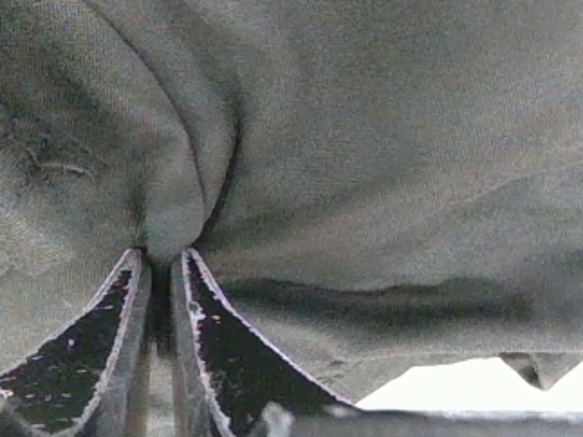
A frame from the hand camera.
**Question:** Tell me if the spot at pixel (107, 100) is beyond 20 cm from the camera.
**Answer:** No

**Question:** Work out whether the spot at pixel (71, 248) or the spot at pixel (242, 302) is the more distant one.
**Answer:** The spot at pixel (242, 302)

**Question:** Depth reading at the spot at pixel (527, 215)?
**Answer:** 15.4 cm

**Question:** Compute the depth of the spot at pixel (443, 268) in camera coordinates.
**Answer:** 16.0 cm

